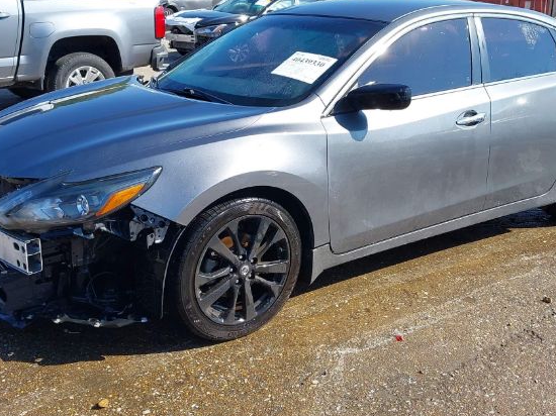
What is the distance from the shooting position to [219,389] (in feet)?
10.5

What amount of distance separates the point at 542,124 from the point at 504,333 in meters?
1.62

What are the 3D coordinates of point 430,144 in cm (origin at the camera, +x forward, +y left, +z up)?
(405, -87, 36)

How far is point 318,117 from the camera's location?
3661 mm

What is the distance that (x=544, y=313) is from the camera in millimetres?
3976

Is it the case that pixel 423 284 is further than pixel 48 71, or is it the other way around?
pixel 48 71

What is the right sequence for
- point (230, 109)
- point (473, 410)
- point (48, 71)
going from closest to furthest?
point (473, 410), point (230, 109), point (48, 71)

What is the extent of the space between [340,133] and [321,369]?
3.91 feet

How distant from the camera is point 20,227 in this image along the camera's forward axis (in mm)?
3109

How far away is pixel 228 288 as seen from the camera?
11.4 feet

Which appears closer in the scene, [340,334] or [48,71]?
[340,334]

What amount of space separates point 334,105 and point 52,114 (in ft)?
4.89

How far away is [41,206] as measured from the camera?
122 inches

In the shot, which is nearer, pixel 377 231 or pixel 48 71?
pixel 377 231

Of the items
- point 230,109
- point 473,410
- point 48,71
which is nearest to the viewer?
point 473,410

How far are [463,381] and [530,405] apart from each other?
1.01ft

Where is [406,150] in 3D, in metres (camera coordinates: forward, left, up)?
(3.94, -0.72, 0.32)

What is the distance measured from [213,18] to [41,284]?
1199 centimetres

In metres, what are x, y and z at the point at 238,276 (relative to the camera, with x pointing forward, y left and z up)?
(3.47, 0.19, -0.33)

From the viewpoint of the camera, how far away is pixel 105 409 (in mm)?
3035

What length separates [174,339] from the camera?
3.59 meters

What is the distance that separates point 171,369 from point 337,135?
142cm

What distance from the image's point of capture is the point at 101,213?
10.2 feet
